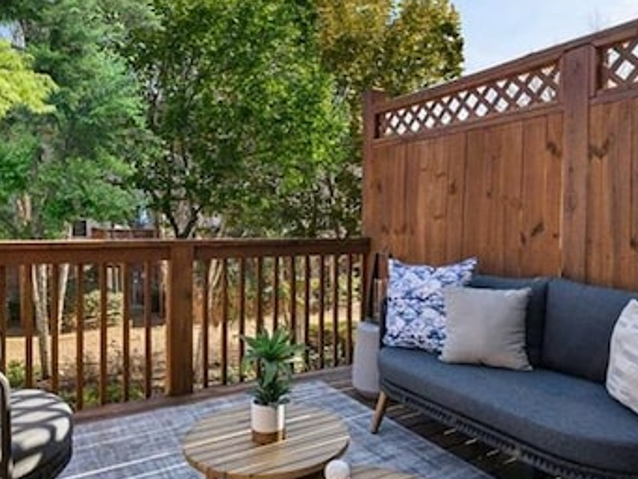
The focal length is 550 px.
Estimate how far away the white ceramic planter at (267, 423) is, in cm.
210.1
